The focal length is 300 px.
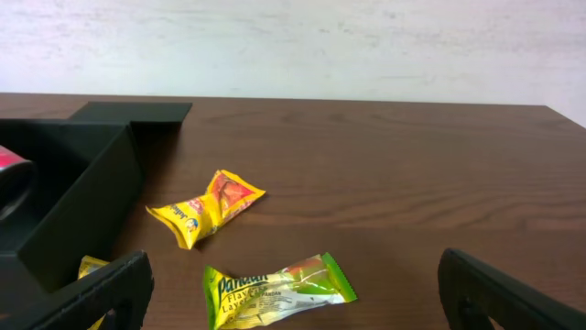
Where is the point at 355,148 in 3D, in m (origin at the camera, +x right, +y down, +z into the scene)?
(0.100, -0.023, 0.457)

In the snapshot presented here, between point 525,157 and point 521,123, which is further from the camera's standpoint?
point 521,123

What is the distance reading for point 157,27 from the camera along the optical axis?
1.794 ft

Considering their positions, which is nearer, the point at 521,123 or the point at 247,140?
the point at 247,140

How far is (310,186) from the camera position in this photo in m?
0.381

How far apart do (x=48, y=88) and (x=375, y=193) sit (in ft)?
2.259

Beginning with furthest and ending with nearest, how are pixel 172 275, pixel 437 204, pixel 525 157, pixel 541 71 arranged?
1. pixel 541 71
2. pixel 525 157
3. pixel 437 204
4. pixel 172 275

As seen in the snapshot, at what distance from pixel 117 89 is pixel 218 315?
0.572m

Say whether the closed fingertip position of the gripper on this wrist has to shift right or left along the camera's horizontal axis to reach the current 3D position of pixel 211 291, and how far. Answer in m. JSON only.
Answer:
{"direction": "left", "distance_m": 0.061}

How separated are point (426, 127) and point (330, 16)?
0.261 metres

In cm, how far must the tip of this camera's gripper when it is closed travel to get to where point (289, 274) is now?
17.2

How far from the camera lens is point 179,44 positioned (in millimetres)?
564

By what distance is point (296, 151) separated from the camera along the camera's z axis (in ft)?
1.468

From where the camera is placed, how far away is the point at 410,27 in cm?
54.0

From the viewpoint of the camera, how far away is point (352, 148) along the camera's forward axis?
0.459 meters

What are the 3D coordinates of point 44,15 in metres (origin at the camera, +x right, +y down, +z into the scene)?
(-0.451, -0.272, 0.540)

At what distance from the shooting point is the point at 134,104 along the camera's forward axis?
0.561 m

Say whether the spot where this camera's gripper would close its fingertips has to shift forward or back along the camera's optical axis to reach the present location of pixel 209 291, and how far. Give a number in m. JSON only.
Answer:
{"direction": "forward", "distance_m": 0.134}

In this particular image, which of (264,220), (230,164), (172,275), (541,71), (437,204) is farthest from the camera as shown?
(541,71)

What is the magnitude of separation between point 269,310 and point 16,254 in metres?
0.174

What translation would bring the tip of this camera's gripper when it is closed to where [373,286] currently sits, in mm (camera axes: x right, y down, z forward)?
(75, 76, 174)

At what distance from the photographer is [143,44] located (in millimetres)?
564

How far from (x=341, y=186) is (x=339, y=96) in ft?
0.953

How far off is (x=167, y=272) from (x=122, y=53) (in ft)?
1.590

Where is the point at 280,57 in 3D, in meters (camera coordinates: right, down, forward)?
(-0.019, -0.206, 0.574)

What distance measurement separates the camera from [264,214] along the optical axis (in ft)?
1.112

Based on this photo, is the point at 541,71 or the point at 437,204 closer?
the point at 437,204
